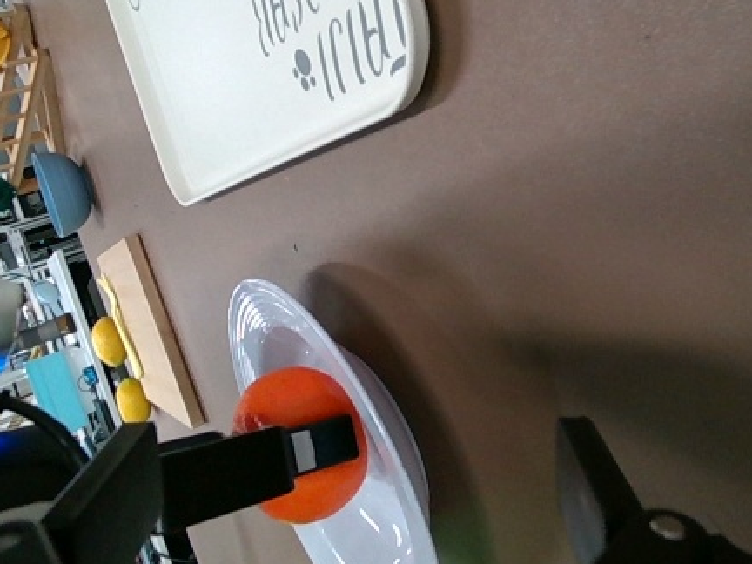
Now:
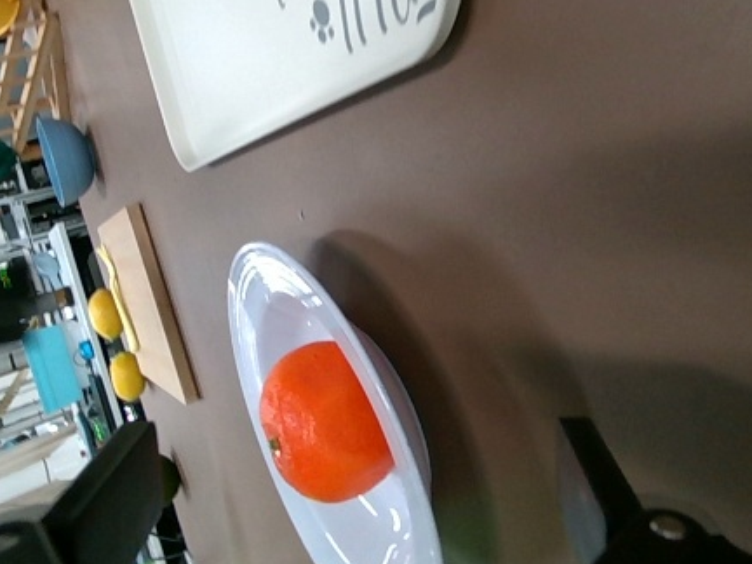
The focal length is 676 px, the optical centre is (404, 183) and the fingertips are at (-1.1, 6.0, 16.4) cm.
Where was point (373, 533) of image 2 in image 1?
[377, 549]
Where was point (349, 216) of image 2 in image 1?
[339, 250]
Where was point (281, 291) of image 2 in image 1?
[278, 323]
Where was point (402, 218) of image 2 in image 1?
[389, 251]
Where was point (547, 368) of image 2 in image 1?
[538, 369]
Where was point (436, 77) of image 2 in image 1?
[411, 124]
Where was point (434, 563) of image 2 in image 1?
out of view
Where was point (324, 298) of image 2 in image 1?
[318, 331]
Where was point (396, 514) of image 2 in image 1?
[397, 529]
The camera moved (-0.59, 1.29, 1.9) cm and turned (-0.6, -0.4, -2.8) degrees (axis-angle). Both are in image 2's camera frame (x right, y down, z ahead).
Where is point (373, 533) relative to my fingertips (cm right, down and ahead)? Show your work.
Same point in image 1: (377, 549)
Lens distortion: small
With the camera's turn undone = (377, 549) rotated by (0.6, 0.4, 2.8) degrees = (364, 538)
Parallax in x = 364 - 373 = -9 px, too small to triangulate
Depth by eye ≈ 36.8 cm
Right of the camera = (x - centre x) × depth / focal length = (373 - 404) × 36.8 / 676 = -1.7 cm
Down from the camera = (y - centre y) × depth / focal length = (533 - 183) × 36.8 / 676 = 19.1 cm
From the fingertips = (right, down, depth) - fingertips = (-1.7, 19.1, 36.8) - (-1.1, 6.0, 16.4) = (-0.6, 13.1, 20.4) cm
Would the fingertips close on that exact spot? no
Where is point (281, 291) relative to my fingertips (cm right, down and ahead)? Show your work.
Same point in image 1: (278, 323)
Lens distortion: small
With the camera's turn undone = (278, 323) rotated by (0.6, 0.4, 2.8) degrees = (277, 309)
Parallax in y = 309 - 291 = 18 px
Pixels from centre = 309 - 183 = 126 px
Depth = (focal length × move down - pixels from centre × move ahead) / parallax = (676 × 1.29 - 126 × 1.9) / 18 = (872.04 - 239.4) / 18 = 632.64 / 18 = 35.1 cm
Right of the camera = (x - centre x) × depth / focal length = (281 - 404) × 35.1 / 676 = -6.4 cm
Down from the camera = (y - centre y) × depth / focal length = (291 - 183) × 35.1 / 676 = 5.6 cm
From the fingertips = (right, down, depth) - fingertips = (-6.4, 5.6, 35.1) - (-1.1, 6.0, 16.4) = (-5.3, -0.4, 18.7) cm
Would the fingertips close on that exact spot? no
